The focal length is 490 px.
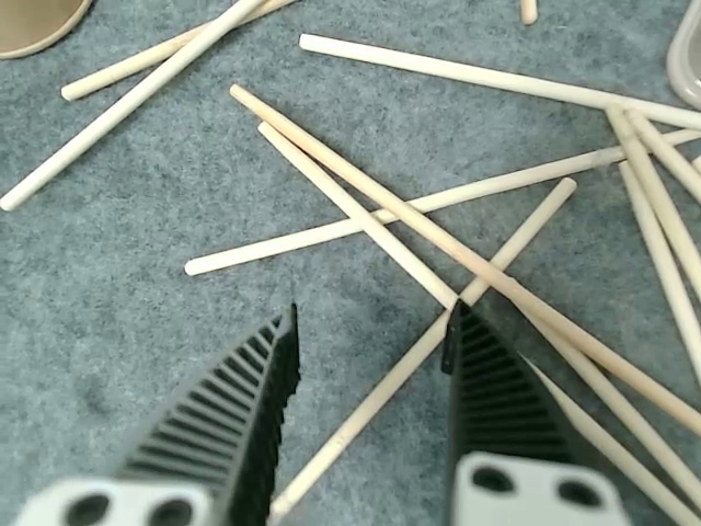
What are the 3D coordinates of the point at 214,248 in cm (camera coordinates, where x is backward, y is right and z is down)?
(-16.9, -4.6, -0.6)

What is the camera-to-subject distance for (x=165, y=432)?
90 millimetres

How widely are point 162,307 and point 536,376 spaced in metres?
0.12

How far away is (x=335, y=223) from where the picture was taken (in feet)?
0.55

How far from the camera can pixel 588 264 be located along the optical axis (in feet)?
0.52

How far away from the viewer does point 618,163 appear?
16.3 centimetres

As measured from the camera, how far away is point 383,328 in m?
0.16

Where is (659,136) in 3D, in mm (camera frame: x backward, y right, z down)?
(-161, 101, -42)

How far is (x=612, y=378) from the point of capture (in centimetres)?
15.0

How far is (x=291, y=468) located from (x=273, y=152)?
0.10 metres

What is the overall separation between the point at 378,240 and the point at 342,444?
6.4 cm

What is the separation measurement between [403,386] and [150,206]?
10.6cm

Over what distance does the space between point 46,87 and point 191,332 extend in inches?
4.41

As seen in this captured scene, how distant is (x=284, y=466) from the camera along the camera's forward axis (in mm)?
152

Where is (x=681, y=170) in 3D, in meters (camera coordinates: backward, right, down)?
(-0.158, 0.106, -0.031)

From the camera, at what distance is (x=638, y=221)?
160 millimetres

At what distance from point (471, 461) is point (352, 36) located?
157 millimetres

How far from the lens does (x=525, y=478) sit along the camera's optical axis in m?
0.07
